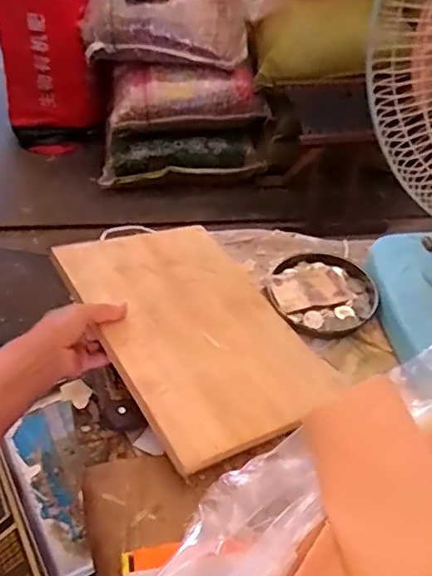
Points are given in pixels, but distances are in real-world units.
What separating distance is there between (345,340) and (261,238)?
21.4cm

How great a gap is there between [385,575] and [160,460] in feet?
0.74

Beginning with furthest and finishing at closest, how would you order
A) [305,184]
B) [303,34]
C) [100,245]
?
[305,184]
[303,34]
[100,245]

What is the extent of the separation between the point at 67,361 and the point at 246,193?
122.4cm

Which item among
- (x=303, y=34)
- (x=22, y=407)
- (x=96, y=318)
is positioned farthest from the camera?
(x=303, y=34)

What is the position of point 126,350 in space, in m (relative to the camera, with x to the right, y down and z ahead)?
(-0.092, 0.064, 0.541)

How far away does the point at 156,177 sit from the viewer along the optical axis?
62.33 inches

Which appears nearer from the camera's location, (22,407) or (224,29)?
(22,407)

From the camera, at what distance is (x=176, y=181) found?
161.5 cm

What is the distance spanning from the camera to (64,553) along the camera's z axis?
77.2 centimetres

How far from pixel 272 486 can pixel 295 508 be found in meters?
0.05

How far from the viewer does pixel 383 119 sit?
23.29 inches

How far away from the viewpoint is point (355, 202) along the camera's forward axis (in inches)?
60.38

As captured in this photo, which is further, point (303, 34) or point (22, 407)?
point (303, 34)

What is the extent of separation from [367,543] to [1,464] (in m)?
0.65

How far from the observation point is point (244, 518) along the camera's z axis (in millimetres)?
459

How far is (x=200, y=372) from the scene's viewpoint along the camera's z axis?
1.860 ft

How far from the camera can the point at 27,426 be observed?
2.910 feet

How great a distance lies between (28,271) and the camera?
3.723 ft

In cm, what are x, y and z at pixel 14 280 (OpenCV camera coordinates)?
(-42.7, -1.5, 112.6)

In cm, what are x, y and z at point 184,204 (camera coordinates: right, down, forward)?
(-9.9, -25.4, 168.2)

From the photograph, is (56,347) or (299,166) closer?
(56,347)

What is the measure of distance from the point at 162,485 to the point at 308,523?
0.483 ft
